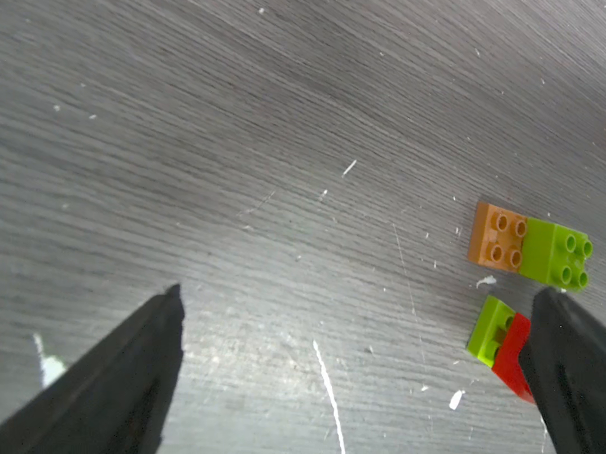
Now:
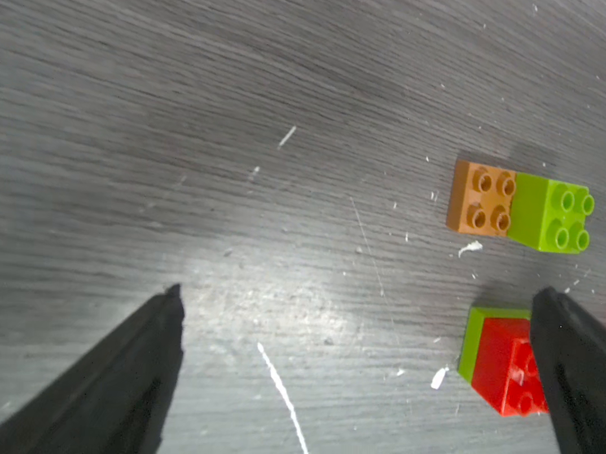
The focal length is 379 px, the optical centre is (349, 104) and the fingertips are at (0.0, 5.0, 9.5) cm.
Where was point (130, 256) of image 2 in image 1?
[228, 252]
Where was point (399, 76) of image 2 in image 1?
[436, 128]
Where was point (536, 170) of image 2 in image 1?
[543, 218]
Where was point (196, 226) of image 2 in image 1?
[277, 233]
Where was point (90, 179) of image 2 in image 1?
[208, 186]
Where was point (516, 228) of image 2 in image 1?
[526, 264]
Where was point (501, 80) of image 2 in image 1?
[514, 138]
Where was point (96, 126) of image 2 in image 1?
[217, 145]
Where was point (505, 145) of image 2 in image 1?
[517, 193]
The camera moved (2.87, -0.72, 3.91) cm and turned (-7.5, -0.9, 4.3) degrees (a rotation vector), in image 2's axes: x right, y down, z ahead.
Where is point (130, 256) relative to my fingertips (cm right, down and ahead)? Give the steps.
Match in image 1: (228, 252)
Lens distortion: small
Without the rotation = (228, 252) rotated by (7.5, 0.9, -4.3) degrees = (249, 205)
Parallax in x = 249 - 130 = 119 px
Pixels from centre = 249 - 349 = -100 px
Depth = (focal length * move right - pixels from centre * move ahead) / parallax = (379 * 2.87 - (-100) * 3.91) / 119 = (1087.73 - (-391)) / 119 = 1478.73 / 119 = 12.4 cm
Right of the camera ≈ -7.2 cm
Down from the camera ≈ 4.7 cm
Offset = (right, down, depth) - fingertips = (-7.2, 4.7, 12.4) - (0.0, 5.0, 9.5) = (-7.2, -0.3, 2.9) cm
Between the fingers? no
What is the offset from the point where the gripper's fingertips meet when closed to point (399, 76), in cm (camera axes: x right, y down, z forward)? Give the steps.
Match in image 1: (436, 128)
Lens distortion: small
Without the rotation = (436, 128) rotated by (7.5, 0.9, -4.3) degrees = (442, 72)
Parallax in x = 442 - 399 = 43 px
Pixels from centre = 442 - 349 = 93 px
Depth = (focal length * move right - pixels from centre * move ahead) / parallax = (379 * 2.87 - 93 * 3.91) / 43 = (1087.73 - 363.63) / 43 = 724.1 / 43 = 16.8 cm
Right of the camera ≈ 2.3 cm
Down from the camera ≈ -1.1 cm
Offset = (right, down, depth) - fingertips = (2.3, -1.1, 16.8) - (0.0, 5.0, 9.5) = (2.3, -6.1, 7.3) cm
Between the fingers? no
